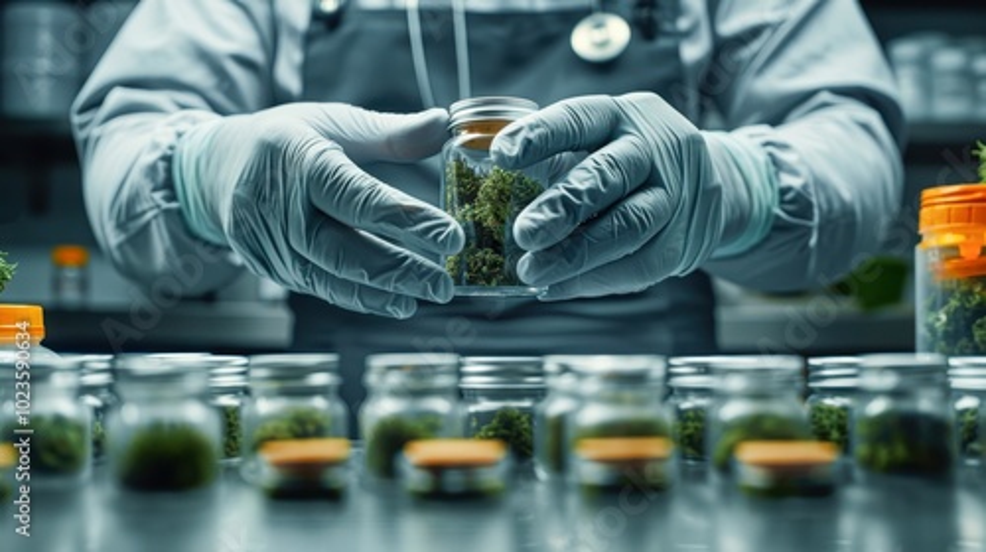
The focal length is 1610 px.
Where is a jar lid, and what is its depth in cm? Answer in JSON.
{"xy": [413, 369], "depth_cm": 83.4}
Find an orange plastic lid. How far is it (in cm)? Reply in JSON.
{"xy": [454, 452], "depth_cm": 78.5}
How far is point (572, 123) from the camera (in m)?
0.985
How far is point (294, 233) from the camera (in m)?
1.020
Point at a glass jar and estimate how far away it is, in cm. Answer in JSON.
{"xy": [486, 198], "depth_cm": 98.0}
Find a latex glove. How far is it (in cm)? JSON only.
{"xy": [320, 202], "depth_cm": 99.5}
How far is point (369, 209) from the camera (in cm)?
97.8
